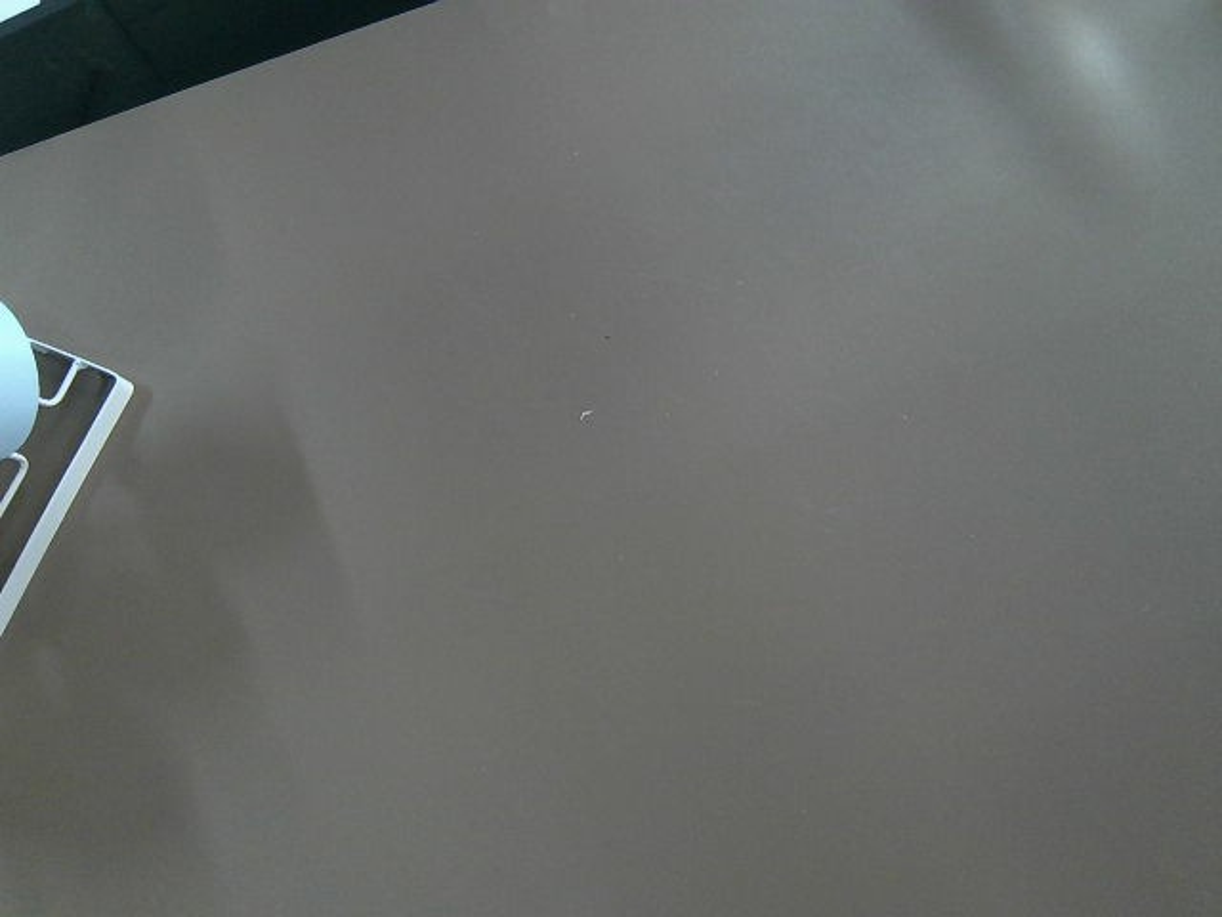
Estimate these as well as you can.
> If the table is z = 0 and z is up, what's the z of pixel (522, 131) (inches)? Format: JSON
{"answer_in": 0.0}
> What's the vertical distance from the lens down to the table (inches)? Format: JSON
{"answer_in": 17.2}
